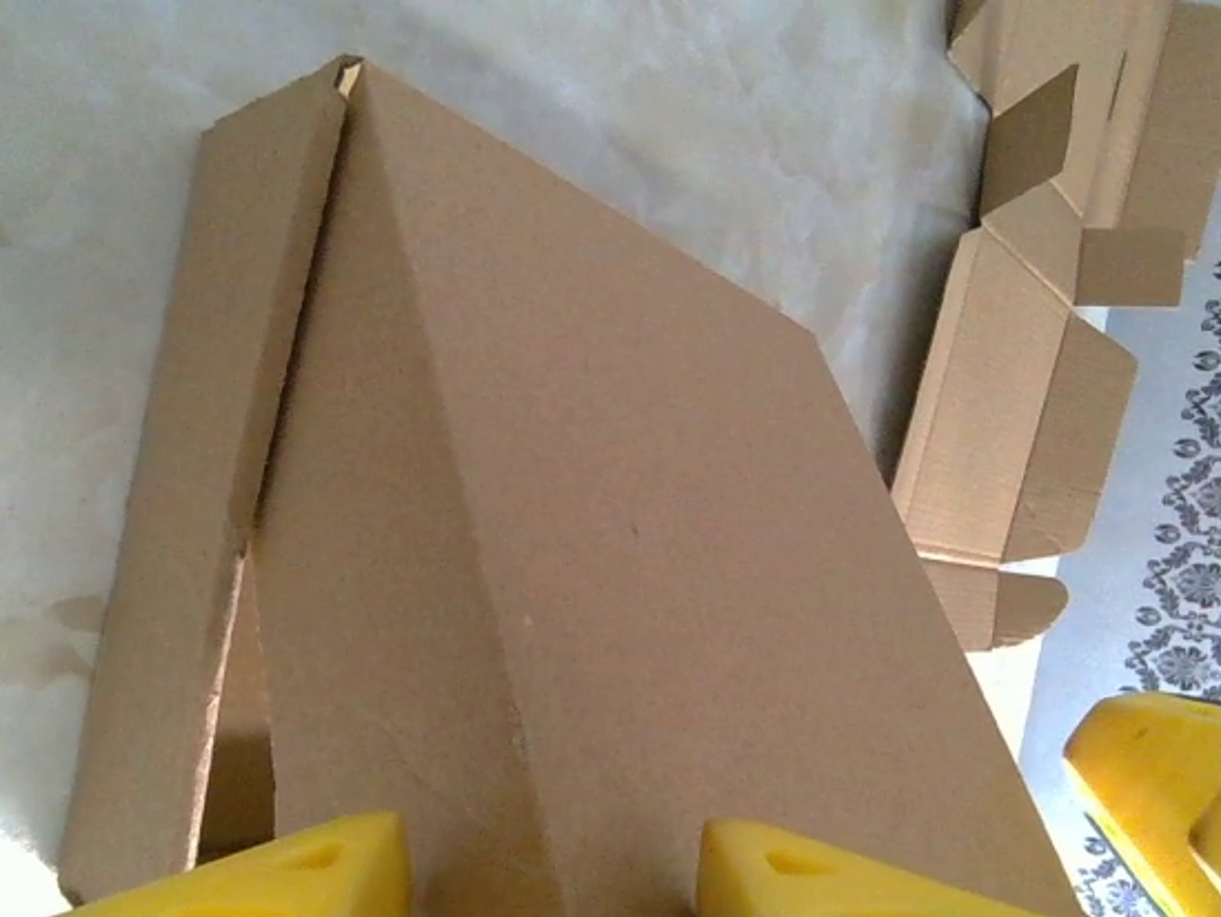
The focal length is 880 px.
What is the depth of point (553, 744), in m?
0.09
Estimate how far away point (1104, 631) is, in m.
0.63
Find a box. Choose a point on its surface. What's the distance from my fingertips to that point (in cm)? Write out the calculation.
Where the fingertips would meet: pixel (554, 859), depth ≈ 9.4 cm
Box: pixel (520, 553), depth ≈ 10.6 cm
Ahead = object depth − fingertip depth = 10.6 − 9.4 = 1.2 cm
Right of the fingertips ≈ -0.4 cm
Down from the fingertips ≈ -3.3 cm
Straight-line distance = √(ahead² + right² + down²) = √(1.2² + (-0.4)² + (-3.3)²) = 3.5 cm
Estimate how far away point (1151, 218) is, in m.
0.52
